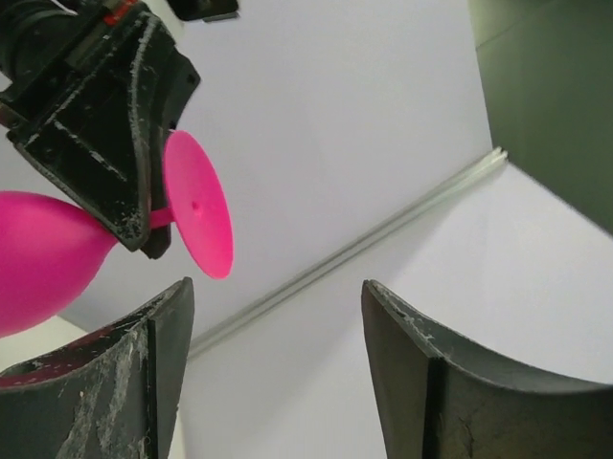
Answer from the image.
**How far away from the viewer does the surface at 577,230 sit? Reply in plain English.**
The camera is 80.4cm from the surface at 577,230.

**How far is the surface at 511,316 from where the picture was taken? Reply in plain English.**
Estimated at 76.1cm.

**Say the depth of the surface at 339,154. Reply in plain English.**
Roughly 81.9cm from the viewpoint.

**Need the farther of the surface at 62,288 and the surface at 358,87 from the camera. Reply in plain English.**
The surface at 358,87, I'd say.

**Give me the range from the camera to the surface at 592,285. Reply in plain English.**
73.5cm.

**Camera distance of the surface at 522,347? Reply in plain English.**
Maybe 72.2cm.

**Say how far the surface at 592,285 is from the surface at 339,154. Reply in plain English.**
Around 50.4cm.

